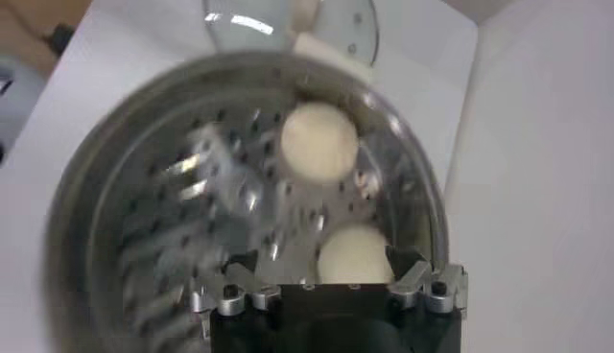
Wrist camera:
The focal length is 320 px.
[INFO] measured distance point (x=460, y=165) to the steamer near (x=115, y=193): 527mm.
[INFO] viewer distance to the steamer near (x=115, y=193): 255mm.
[INFO] depth reading for point (x=457, y=85): 595mm.
[INFO] more remote of point (x=330, y=67) and point (x=489, y=193): Point (x=489, y=193).
[INFO] 3D dist point (x=330, y=67) to point (x=268, y=247): 168mm.
[INFO] point (x=226, y=87) distance from lens: 286mm.
[INFO] point (x=460, y=165) depth: 561mm.
